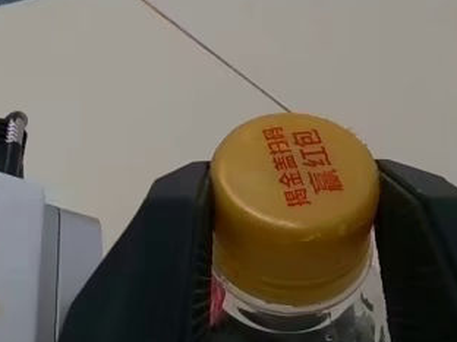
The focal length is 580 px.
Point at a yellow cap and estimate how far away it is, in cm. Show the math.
Position in the image: (295, 179)
Edge pixels: (295, 114), (295, 304)
Apparent size = 304 - 114 = 190 px
Physical size ≈ 3.2 cm
Depth = focal length · physical size / apparent size = 580 · 3.2 / 190 = 9.8 cm
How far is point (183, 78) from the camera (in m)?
0.464
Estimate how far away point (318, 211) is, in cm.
8.4
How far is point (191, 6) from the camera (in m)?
0.575
